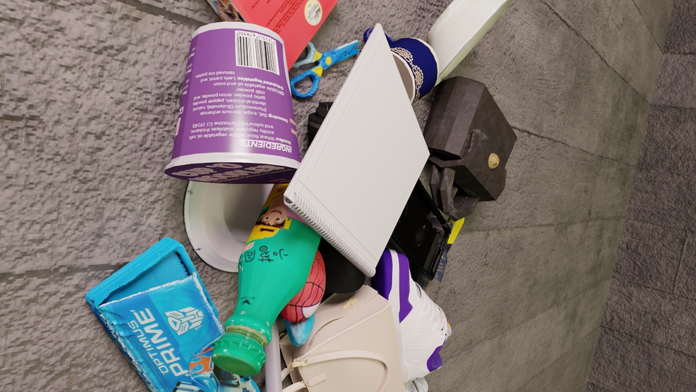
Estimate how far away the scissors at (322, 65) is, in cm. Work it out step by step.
Edges: (295, 97), (356, 40)
Actual size across the view ≈ 9.8 cm
Size in the image = √((356 - 295)² + (97 - 40)²) = 83 px
Focal length ≈ 500 px
Depth = focal length · actual size / size in the image = 500 · 9.8 / 83 = 59.0 cm
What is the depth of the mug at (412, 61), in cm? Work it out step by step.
Edges: (384, 30), (412, 103)
Actual size across the view ≈ 10.1 cm
Size in the image = √((412 - 384)² + (103 - 30)²) = 78 px
Depth = focal length · actual size / size in the image = 500 · 10.1 / 78 = 64.7 cm
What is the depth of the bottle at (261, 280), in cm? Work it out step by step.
Edges: (286, 184), (224, 369)
Actual size across the view ≈ 18.8 cm
Size in the image = √((286 - 224)² + (369 - 184)²) = 195 px
Depth = focal length · actual size / size in the image = 500 · 18.8 / 195 = 48.2 cm
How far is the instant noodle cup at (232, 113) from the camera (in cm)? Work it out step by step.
Edges: (232, 22), (232, 183)
Actual size across the view ≈ 14.6 cm
Size in the image = 183 - 22 = 161 px
Depth = focal length · actual size / size in the image = 500 · 14.6 / 161 = 45.3 cm
